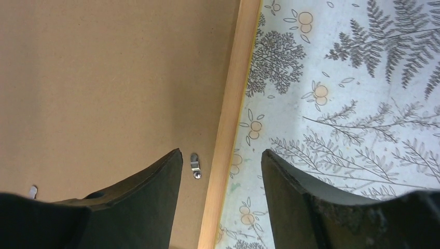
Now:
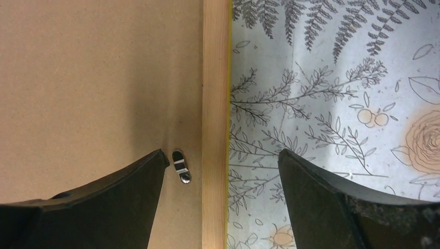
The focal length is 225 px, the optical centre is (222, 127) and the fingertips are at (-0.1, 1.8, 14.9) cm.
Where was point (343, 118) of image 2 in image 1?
[427, 144]
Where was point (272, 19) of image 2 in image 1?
[375, 61]
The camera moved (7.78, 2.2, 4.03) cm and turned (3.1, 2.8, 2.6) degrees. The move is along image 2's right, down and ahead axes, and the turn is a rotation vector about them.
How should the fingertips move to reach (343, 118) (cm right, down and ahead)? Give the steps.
In image 1: (427, 144)
Lens distortion: small
With the camera's turn undone = (427, 144) rotated by (-3.1, -2.8, -2.6) degrees = (409, 147)
Disparity in x = 409 - 343 = 66 px
Pixels from centre = 409 - 222 = 187 px
Depth = (focal length * move right - pixels from centre * move ahead) / disparity = (225 * 7.78 - 187 * 4.03) / 66 = (1750.5 - 753.61) / 66 = 996.89 / 66 = 15.1 cm
Right of the camera = (x - centre x) * depth / focal length = (343 - 222) * 15.1 / 225 = 8.1 cm
Down from the camera = (y - centre y) * depth / focal length = (118 - 127) * 15.1 / 225 = -0.6 cm
From the fingertips = (right, down, depth) - fingertips = (8.1, -0.6, 15.1) - (-0.1, 1.8, 14.9) = (8.2, -2.4, 0.2) cm
Is that point where the fingertips would close? no
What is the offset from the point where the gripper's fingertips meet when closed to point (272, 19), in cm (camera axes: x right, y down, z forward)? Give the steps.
In image 1: (375, 61)
Lens distortion: small
With the camera's turn undone = (375, 61) rotated by (-3.1, -2.8, -2.6) degrees = (355, 70)
Disparity in x = 355 - 272 = 83 px
Pixels from centre = 355 - 222 = 133 px
Depth = (focal length * move right - pixels from centre * move ahead) / disparity = (225 * 7.78 - 133 * 4.03) / 83 = (1750.5 - 535.99) / 83 = 1214.51 / 83 = 14.6 cm
Right of the camera = (x - centre x) * depth / focal length = (272 - 222) * 14.6 / 225 = 3.2 cm
Down from the camera = (y - centre y) * depth / focal length = (19 - 127) * 14.6 / 225 = -7.0 cm
From the fingertips = (right, down, depth) - fingertips = (3.2, -7.0, 14.6) - (-0.1, 1.8, 14.9) = (3.3, -8.8, -0.3) cm
Is that point where the fingertips would close? no
